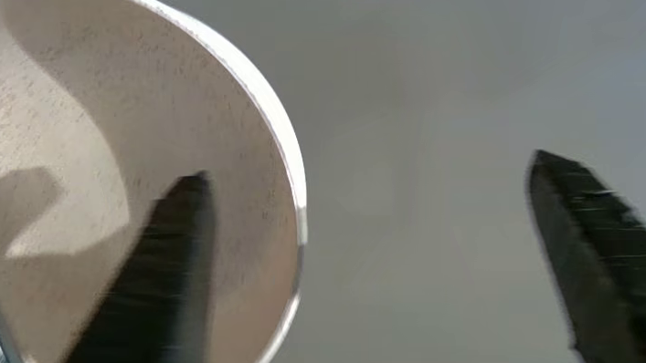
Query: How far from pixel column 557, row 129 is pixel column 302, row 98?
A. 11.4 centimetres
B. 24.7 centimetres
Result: A
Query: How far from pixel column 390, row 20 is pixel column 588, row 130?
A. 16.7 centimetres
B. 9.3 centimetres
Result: B
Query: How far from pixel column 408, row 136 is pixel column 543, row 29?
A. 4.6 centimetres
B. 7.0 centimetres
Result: B
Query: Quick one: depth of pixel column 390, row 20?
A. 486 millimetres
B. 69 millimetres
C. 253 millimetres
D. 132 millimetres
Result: C
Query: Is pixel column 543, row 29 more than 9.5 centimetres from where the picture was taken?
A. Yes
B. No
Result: A
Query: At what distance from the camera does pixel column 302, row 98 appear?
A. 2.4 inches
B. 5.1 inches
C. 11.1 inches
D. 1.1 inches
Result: C
